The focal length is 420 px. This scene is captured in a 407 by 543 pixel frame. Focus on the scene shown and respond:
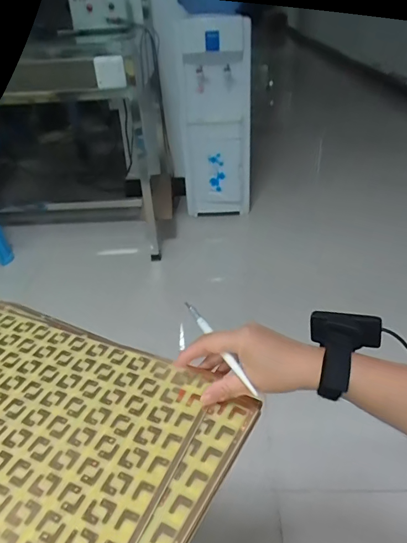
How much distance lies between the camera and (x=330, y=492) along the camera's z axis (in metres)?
0.843

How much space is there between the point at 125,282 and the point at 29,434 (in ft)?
4.499

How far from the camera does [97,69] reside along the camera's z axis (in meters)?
1.231

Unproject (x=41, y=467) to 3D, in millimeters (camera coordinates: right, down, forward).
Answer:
(-103, 124, 269)

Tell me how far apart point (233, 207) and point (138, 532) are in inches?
59.61

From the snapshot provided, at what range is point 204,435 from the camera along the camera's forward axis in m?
0.403

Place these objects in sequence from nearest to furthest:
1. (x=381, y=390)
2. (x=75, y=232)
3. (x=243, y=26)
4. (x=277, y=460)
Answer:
1. (x=381, y=390)
2. (x=277, y=460)
3. (x=243, y=26)
4. (x=75, y=232)

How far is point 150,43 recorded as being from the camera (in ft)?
4.965

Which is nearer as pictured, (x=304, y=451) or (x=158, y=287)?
(x=304, y=451)

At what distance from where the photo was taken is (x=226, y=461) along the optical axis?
0.384 meters

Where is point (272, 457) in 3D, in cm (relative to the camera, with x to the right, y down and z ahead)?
(14.3, 38.5, 88.2)

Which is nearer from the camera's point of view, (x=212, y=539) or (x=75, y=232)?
(x=212, y=539)

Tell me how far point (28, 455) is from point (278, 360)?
0.748 ft

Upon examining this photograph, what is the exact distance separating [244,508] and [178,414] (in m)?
0.508

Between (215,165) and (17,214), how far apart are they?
0.923 m

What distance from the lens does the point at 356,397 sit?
0.392 m

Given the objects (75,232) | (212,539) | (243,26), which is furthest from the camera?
(75,232)

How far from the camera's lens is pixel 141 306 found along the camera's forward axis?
1.677 meters

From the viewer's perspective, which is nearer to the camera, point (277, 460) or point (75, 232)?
point (277, 460)

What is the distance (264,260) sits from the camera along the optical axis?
71.07 inches

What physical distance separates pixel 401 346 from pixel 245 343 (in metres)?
0.159

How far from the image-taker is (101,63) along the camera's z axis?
1.210 metres

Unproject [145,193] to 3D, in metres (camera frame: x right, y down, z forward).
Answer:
(-0.200, -0.269, 1.472)
